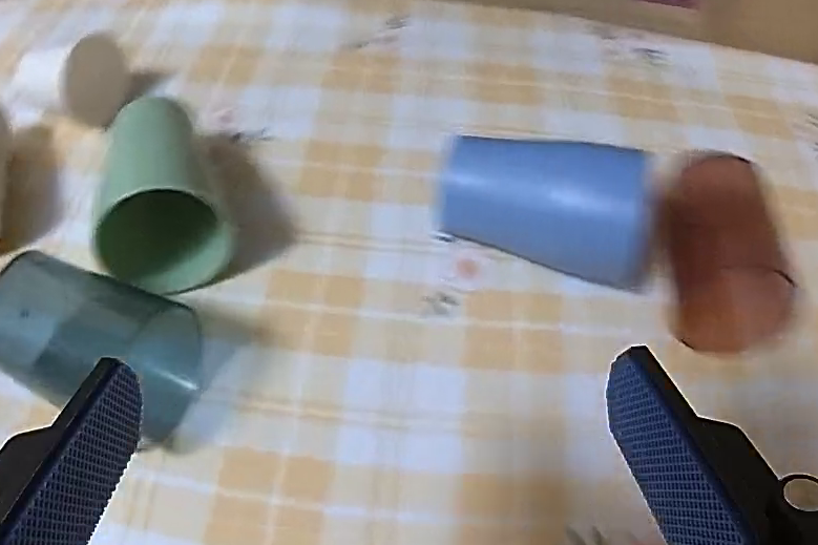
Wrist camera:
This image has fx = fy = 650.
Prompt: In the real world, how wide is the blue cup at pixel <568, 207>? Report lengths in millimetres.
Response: 63 millimetres

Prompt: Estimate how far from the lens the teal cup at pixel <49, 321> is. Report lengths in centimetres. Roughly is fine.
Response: 25 centimetres

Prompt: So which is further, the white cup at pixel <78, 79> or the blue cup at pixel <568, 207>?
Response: the white cup

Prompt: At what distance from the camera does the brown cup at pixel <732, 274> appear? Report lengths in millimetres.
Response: 267 millimetres

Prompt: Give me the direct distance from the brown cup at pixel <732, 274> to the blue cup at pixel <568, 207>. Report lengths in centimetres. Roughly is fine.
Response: 9 centimetres

